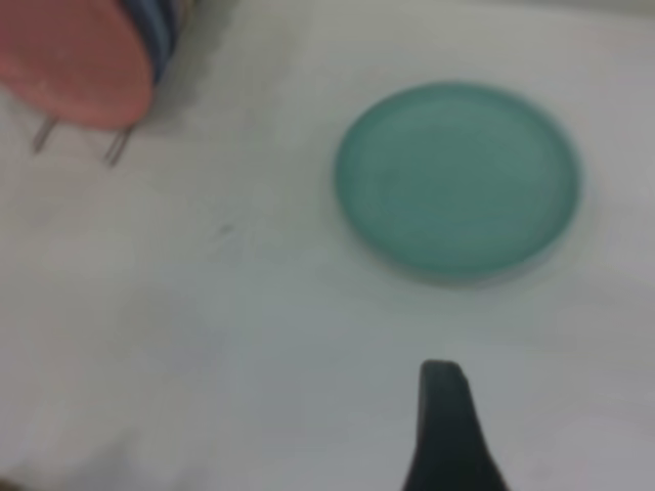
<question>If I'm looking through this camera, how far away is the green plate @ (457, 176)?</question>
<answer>54.2 cm</answer>
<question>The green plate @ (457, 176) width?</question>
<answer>20.6 cm</answer>
